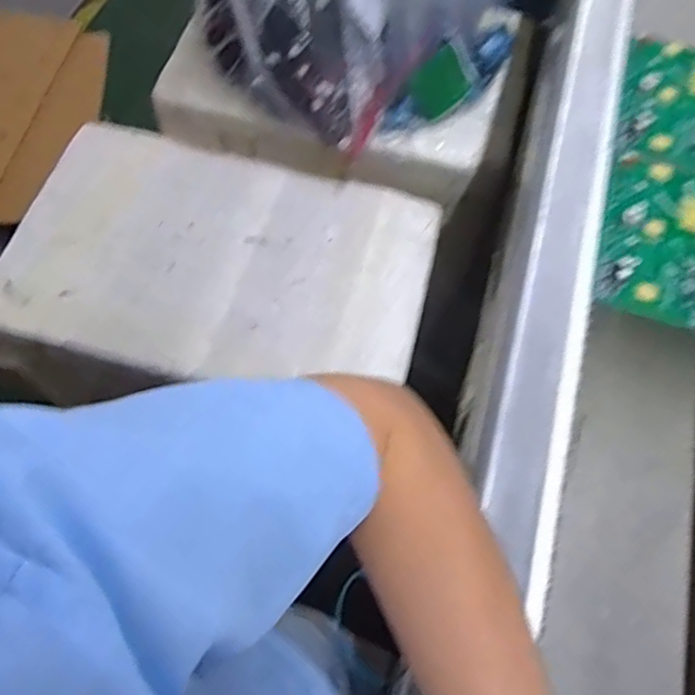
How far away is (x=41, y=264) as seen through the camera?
67.9 centimetres

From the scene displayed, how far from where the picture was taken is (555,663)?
455 mm

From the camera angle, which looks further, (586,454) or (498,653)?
(586,454)

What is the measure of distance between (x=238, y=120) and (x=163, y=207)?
18.0cm

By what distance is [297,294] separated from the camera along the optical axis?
68.3 centimetres

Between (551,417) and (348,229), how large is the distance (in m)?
0.391

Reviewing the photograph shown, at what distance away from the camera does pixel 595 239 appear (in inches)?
17.51

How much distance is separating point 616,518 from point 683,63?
36.9 centimetres

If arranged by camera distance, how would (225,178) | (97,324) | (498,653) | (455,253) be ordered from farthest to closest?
1. (455,253)
2. (225,178)
3. (97,324)
4. (498,653)

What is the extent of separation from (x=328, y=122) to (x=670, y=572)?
21.00 inches

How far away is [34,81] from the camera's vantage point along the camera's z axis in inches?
37.07

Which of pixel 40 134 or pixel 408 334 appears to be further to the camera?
pixel 40 134

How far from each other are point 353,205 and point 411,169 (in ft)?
0.327

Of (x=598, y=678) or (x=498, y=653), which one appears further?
(x=598, y=678)

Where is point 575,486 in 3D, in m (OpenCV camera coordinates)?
(0.165, 0.098, 0.496)

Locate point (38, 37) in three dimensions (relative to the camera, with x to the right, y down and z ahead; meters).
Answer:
(-0.488, -0.490, 0.935)

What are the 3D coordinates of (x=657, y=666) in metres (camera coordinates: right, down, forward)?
(0.197, 0.201, 0.453)

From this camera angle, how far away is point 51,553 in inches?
5.75

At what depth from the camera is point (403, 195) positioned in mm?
757

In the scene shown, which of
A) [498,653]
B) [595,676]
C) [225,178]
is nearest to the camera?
[498,653]

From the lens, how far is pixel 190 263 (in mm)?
691

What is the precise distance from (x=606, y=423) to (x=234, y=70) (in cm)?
56.3

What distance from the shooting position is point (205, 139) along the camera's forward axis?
2.808ft
